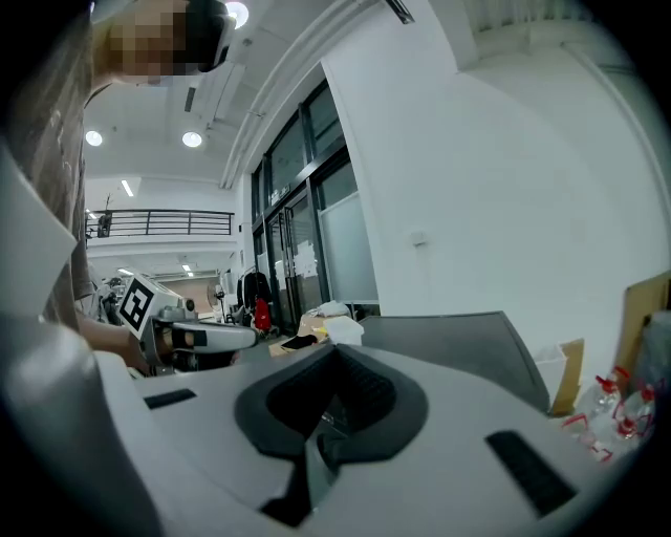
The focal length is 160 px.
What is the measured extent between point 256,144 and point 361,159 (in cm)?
382.6

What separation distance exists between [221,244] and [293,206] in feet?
10.92

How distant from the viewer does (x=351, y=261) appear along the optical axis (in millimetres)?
1810

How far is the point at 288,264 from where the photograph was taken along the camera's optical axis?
2.70 meters

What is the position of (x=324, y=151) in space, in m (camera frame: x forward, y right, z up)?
(1.856, -0.138, 1.545)

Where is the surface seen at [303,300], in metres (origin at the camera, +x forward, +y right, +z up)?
(2.530, -0.513, -0.567)

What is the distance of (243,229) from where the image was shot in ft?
12.92

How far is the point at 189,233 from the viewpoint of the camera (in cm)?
371.5

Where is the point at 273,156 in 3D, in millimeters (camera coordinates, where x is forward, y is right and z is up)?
(3483, -1605, 2848)

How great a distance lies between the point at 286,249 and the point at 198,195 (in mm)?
4423

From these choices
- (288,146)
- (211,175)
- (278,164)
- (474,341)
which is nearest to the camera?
(474,341)

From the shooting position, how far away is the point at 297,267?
2.59 meters

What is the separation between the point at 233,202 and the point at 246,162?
168.8cm

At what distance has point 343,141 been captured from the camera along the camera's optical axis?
1.61 m

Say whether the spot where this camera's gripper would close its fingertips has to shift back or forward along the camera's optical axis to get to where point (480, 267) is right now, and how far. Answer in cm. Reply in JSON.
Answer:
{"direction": "forward", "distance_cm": 59.4}

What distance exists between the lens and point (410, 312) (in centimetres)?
101.6

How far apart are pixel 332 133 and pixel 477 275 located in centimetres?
257.7

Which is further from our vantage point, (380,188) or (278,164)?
(278,164)

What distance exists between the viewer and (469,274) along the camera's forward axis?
748 mm

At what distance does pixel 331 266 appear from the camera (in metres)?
2.06

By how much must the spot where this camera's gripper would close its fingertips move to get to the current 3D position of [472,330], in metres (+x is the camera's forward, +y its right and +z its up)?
(0.250, 0.410, -0.137)

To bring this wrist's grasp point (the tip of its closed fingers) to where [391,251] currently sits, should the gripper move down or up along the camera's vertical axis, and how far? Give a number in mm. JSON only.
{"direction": "up", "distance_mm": 159}

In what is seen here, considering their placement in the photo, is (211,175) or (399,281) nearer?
(399,281)

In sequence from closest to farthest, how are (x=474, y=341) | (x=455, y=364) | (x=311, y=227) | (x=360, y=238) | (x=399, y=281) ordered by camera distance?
(x=455, y=364), (x=474, y=341), (x=399, y=281), (x=360, y=238), (x=311, y=227)

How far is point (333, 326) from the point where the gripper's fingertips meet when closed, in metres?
0.27

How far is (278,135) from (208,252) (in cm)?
386.6
